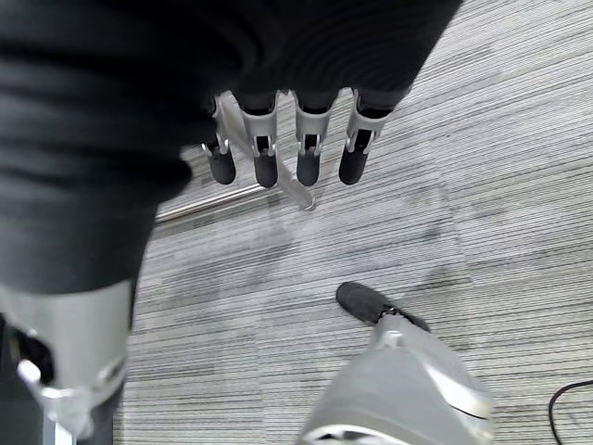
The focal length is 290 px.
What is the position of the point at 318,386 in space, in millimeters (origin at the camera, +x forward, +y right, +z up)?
(585, 71, -298)

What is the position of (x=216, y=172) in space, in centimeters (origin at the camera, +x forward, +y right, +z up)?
(17.9, -4.0, 3.9)

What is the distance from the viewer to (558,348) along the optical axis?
0.485m

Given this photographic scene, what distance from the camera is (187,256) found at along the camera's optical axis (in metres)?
0.741

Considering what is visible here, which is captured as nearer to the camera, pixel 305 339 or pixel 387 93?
pixel 387 93

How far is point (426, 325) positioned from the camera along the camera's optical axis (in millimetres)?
522

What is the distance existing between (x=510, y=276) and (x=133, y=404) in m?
0.865

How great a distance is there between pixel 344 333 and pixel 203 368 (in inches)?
13.34

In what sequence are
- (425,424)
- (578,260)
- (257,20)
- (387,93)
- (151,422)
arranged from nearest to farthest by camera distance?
(257,20)
(387,93)
(425,424)
(578,260)
(151,422)

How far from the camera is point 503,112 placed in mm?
574

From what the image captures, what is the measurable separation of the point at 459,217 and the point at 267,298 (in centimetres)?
42.1

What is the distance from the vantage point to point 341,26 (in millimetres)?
60

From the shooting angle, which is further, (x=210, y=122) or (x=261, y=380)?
(x=261, y=380)

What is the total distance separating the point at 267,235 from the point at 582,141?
621 mm

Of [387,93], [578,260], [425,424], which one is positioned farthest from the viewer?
[578,260]

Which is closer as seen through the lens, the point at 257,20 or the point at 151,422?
the point at 257,20

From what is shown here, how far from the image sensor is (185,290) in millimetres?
724

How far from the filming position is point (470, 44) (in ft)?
2.056

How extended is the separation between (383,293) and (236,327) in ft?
1.074

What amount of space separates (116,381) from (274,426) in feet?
2.058

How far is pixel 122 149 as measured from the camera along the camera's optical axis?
0.175 ft

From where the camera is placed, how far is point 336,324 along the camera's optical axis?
589 mm

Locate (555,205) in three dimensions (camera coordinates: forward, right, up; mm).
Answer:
(519, 485, 56)
